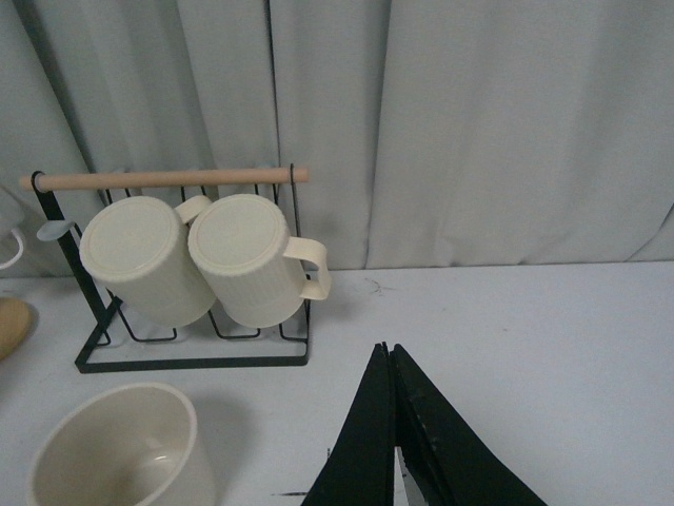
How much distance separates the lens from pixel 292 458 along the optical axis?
331mm

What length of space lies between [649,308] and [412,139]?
13.15 inches

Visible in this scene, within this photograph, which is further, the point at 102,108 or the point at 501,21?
the point at 102,108

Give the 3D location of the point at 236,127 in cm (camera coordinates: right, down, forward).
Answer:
(-9.2, -12.0, 38.2)

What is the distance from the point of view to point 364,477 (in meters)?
0.06

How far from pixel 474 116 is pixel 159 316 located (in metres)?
0.33

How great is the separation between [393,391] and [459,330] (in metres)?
0.39

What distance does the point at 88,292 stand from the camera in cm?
41.5

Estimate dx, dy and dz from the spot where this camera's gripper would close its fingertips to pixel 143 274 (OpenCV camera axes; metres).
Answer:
(-0.145, -0.011, 0.195)

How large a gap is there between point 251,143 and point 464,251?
0.28 m

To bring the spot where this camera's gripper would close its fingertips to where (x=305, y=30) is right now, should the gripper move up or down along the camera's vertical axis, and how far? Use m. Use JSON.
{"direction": "up", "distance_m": 0.208}

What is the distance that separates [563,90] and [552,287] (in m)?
0.23

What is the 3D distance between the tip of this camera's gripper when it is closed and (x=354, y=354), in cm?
32.6

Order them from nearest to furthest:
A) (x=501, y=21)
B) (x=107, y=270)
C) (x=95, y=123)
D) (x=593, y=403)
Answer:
(x=107, y=270) → (x=501, y=21) → (x=593, y=403) → (x=95, y=123)

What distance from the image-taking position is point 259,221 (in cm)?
31.5

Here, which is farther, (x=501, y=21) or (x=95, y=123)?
(x=95, y=123)

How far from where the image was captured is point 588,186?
445mm

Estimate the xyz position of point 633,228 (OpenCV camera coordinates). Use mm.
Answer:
(345, -35, 484)

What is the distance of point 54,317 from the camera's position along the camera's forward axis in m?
0.47

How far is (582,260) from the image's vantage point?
1.728 ft

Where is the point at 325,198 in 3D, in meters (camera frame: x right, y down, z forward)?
(-0.012, -0.063, 0.447)

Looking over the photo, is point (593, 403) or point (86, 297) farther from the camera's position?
point (86, 297)

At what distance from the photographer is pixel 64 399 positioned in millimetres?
380

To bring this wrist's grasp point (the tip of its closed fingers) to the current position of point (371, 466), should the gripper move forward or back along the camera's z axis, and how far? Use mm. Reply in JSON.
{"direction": "back", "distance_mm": 38}

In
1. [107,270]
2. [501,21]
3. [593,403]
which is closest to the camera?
[107,270]

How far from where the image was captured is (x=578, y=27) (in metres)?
0.35

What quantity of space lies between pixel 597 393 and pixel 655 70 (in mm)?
292
